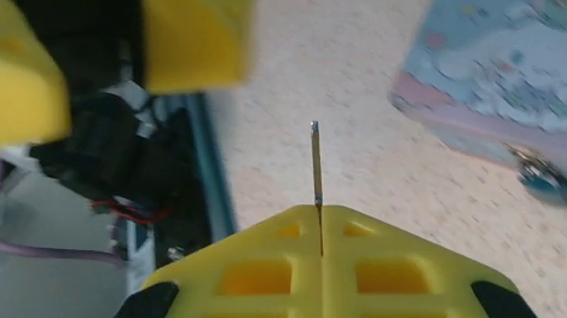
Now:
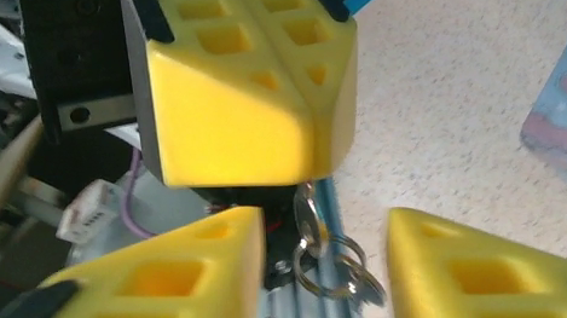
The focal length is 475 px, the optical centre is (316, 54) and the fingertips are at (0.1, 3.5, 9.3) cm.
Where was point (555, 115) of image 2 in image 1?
[421, 73]
